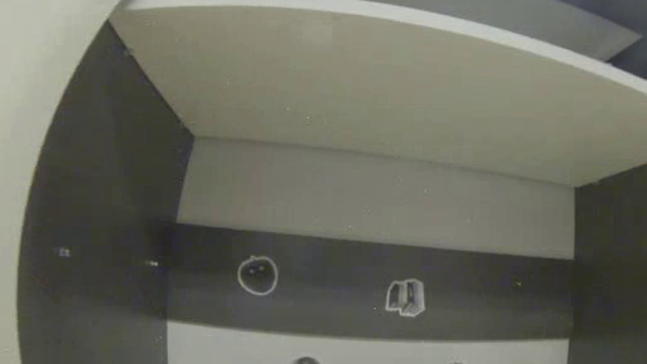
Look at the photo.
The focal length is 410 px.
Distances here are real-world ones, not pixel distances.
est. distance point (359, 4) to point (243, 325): 36.7 centimetres
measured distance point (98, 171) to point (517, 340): 48.0 centimetres
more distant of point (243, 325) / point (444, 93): Point (243, 325)
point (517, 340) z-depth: 40.6 centimetres
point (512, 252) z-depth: 44.2 centimetres
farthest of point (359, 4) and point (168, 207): Point (168, 207)
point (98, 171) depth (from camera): 25.6 centimetres
